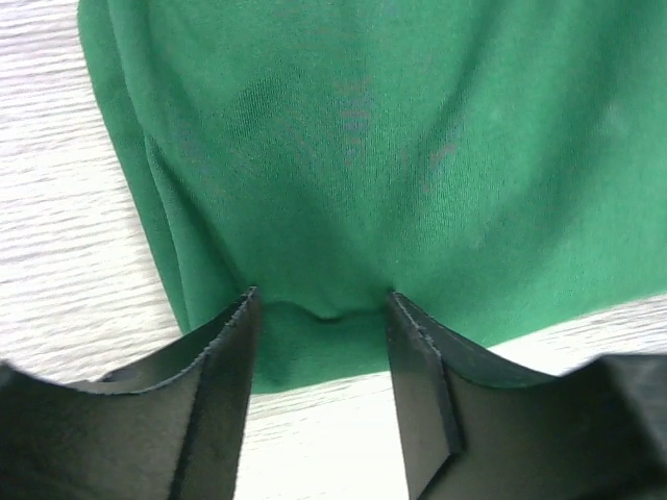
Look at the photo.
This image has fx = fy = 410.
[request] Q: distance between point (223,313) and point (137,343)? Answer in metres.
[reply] 0.053 m
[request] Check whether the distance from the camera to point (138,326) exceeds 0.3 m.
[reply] No
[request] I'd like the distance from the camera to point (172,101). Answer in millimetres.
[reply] 133 mm
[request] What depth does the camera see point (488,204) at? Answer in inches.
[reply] 5.9 in
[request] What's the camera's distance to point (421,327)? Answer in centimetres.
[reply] 10.9 cm
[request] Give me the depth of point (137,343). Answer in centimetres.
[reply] 15.3 cm
